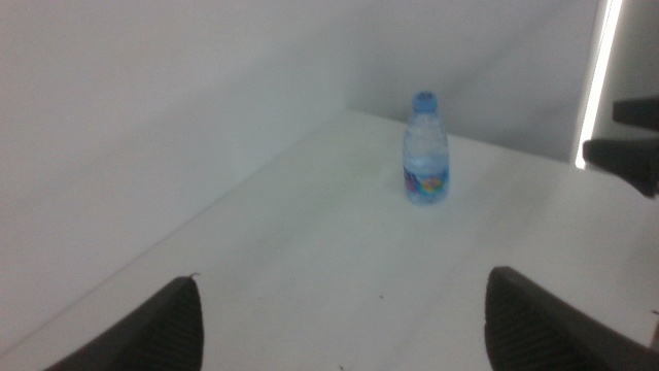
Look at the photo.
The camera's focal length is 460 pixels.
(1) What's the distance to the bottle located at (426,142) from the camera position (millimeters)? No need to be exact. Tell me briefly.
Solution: Depth: 615 millimetres.
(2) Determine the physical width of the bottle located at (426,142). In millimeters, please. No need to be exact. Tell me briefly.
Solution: Maybe 58 millimetres.
